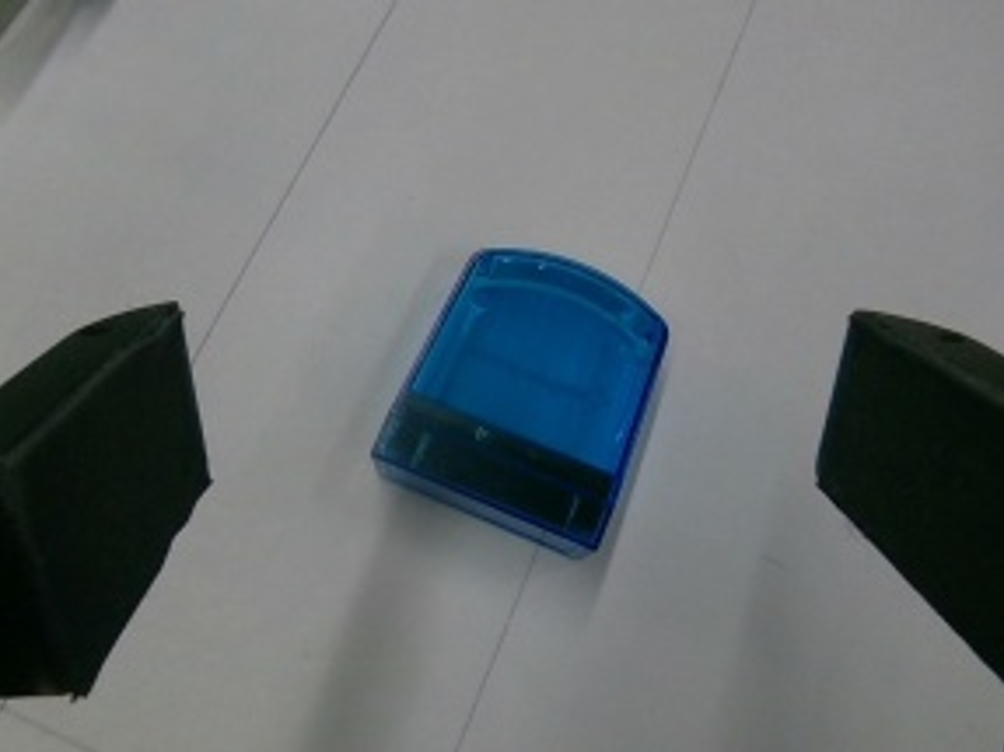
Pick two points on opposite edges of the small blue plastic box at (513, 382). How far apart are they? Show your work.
Physical size ≈ 4.9 cm
Opposite edges: (429, 345), (637, 438)
Size in pixels = sqrt((637 - 429)^2 + (438 - 345)^2) = 228 px
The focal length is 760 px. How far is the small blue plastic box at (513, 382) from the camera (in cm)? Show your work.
Depth = focal length * physical size / size in pixels = 760 * 4.9 / 228 = 16.3 cm
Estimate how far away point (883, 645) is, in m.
0.168
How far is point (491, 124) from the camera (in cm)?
20.1
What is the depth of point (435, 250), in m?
0.191
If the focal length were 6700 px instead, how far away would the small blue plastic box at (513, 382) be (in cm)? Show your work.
Depth = focal length * physical size / size in pixels = 6700 * 4.9 / 228 = 144.0 cm
